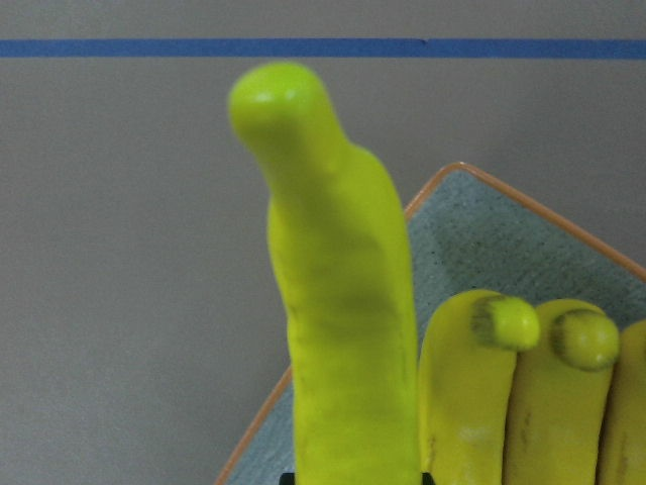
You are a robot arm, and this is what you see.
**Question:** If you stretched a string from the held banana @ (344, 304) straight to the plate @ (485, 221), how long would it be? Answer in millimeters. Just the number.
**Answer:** 97

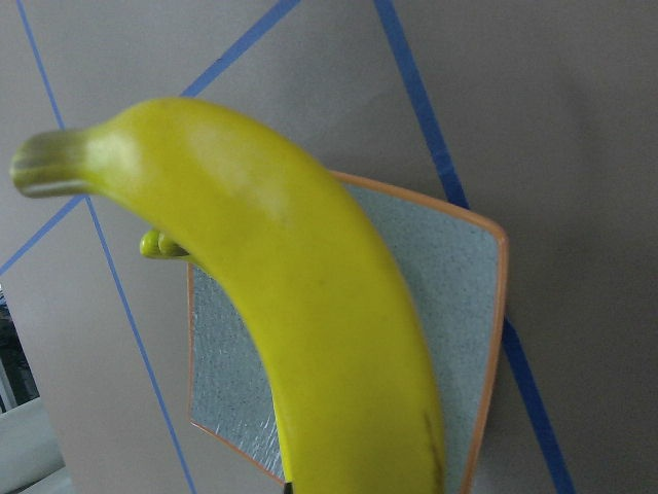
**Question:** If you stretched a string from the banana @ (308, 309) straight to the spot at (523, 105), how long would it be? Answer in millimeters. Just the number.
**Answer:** 165

